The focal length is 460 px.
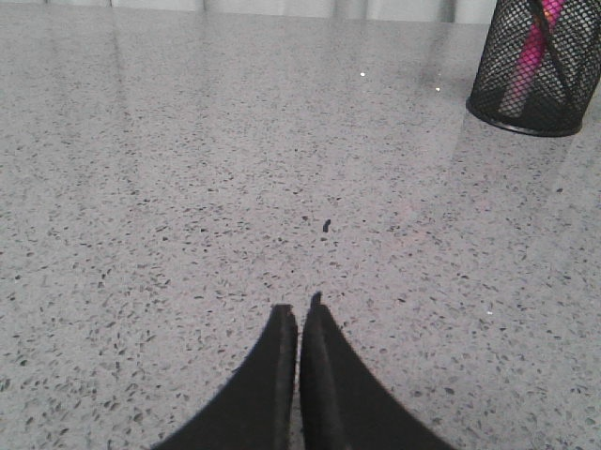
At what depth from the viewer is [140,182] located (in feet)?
0.788

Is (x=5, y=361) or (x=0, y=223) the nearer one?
(x=5, y=361)

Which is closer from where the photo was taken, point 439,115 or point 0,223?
point 0,223

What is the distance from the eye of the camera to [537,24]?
29.2 cm

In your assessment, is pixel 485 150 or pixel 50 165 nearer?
pixel 50 165

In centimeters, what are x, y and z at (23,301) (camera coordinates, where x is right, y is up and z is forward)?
(-10.2, -3.6, 17.0)

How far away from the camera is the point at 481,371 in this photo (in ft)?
0.515

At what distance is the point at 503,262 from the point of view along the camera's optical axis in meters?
0.205

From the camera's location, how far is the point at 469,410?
145 millimetres

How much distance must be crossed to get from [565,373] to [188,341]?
13.0cm

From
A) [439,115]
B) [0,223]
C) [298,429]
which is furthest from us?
[439,115]

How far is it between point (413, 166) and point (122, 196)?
0.162m

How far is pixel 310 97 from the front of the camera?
352 mm

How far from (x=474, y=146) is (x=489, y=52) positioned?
77 mm

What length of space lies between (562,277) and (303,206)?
0.119 meters

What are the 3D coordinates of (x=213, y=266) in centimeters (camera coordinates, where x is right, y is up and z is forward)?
(-3.6, -2.6, 19.1)

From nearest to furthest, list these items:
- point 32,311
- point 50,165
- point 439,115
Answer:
point 32,311
point 50,165
point 439,115

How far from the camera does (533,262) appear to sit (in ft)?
0.675

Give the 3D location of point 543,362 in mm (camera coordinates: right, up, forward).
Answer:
(84, -55, 162)

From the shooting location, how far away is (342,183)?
9.89 inches

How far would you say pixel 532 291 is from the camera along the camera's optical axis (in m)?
0.191

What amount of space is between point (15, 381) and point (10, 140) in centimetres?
17.4

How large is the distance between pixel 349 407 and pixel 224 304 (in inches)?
4.46
